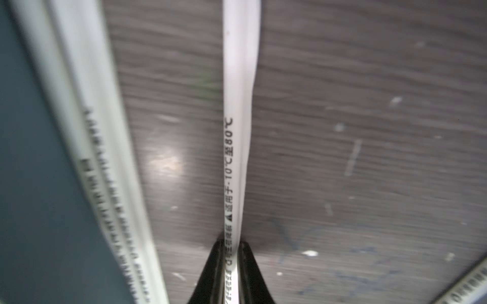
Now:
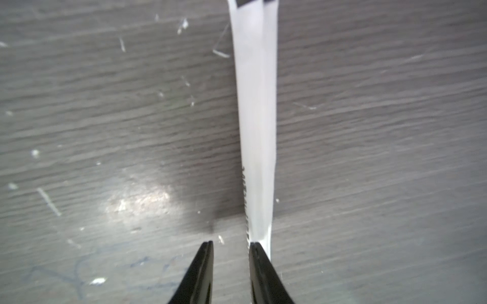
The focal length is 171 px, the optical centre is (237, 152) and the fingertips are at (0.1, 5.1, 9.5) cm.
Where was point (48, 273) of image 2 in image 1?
[277, 228]
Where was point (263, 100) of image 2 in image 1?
out of view
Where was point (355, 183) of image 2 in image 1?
out of view
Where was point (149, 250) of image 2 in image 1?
[381, 242]
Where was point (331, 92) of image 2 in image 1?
out of view
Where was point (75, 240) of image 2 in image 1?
[332, 206]
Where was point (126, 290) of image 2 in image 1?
[323, 271]
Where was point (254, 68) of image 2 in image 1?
out of view
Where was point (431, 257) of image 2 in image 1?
out of view
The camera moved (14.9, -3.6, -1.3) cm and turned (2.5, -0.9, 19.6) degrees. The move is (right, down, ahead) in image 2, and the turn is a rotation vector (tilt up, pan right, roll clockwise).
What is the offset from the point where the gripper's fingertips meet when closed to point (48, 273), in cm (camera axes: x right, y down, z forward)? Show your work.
Match in image 1: (277, 228)
Lens distortion: small
Corrected for the turn = (277, 228) rotated by (-2.5, 0.9, -19.6) degrees = (306, 218)
Disparity in x = 306 - 48 = 258 px
Pixels from centre = 306 - 237 = 69 px
Depth = (focal length * move right - pixels from centre * move ahead) / disparity = (171 * 14.9 - 69 * (-1.3)) / 258 = (2547.9 - (-89.7)) / 258 = 2637.6 / 258 = 10.2 cm
Right of the camera ~ -11.3 cm
Down from the camera ~ 6.8 cm
Offset = (right, down, depth) - fingertips = (-11.3, 6.8, 10.2) - (0.1, 5.1, 9.5) = (-11.4, 1.7, 0.7) cm
Would the fingertips close on that exact spot? no
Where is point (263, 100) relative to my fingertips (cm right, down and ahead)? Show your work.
Match in image 1: out of view, so can't triangulate
Estimated depth ~ 8.2 cm
Right of the camera ~ 1.3 cm
Down from the camera ~ -2.3 cm
Offset = (right, down, depth) - fingertips = (1.3, -2.3, 8.2) - (0.1, 5.1, 9.5) = (1.2, -7.4, -1.3) cm
Would the fingertips close on that exact spot? no
